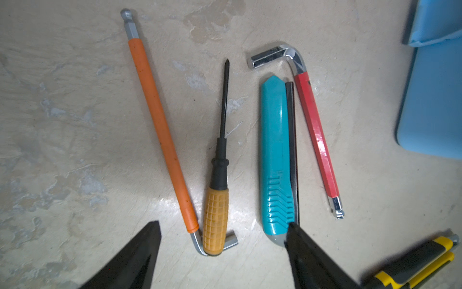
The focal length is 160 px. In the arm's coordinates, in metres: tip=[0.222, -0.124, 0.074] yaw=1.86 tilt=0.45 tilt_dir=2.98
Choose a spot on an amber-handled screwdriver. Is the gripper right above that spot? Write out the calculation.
Amber-handled screwdriver: at (215, 216)
Spot straight below the gripper: (209, 199)
Gap right in the picture: about 0.005 m
Gap up in the picture: about -0.012 m
Picture right, in the arm's axes = (cos(yaw), sin(yaw)) = (cos(1.86), sin(1.86)) = (-0.285, 0.958)
Picture up, in the arm's axes = (-sin(yaw), cos(yaw)) = (-0.958, -0.285)
Move = gap right * picture right + gap up * picture up = 0.005 * (-0.285, 0.958) + (-0.012) * (-0.958, -0.285) = (0.010, 0.008) m
New position = tip + move = (0.222, -0.124) + (0.010, 0.008) = (0.232, -0.116) m
Distance to move = sqrt(0.010^2 + 0.008^2) = 0.013 m
Lined up (within 0.02 m)? 0.013 < 0.02, so yes
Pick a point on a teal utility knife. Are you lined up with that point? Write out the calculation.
Teal utility knife: at (278, 173)
Spot straight below the gripper: (209, 199)
Gap right in the picture: about 0.066 m
Gap up in the picture: about 0.018 m
Picture right, in the arm's axes = (cos(yaw), sin(yaw)) = (cos(1.86), sin(1.86)) = (-0.285, 0.958)
Picture up, in the arm's axes = (-sin(yaw), cos(yaw)) = (-0.958, -0.285)
Move = gap right * picture right + gap up * picture up = 0.066 * (-0.285, 0.958) + 0.018 * (-0.958, -0.285) = (-0.036, 0.058) m
New position = tip + move = (0.222, -0.124) + (-0.036, 0.058) = (0.186, -0.066) m
Distance to move = sqrt((-0.036)^2 + 0.058^2) = 0.068 m
Lined up (within 0.02 m)? 0.068 >= 0.02, so no
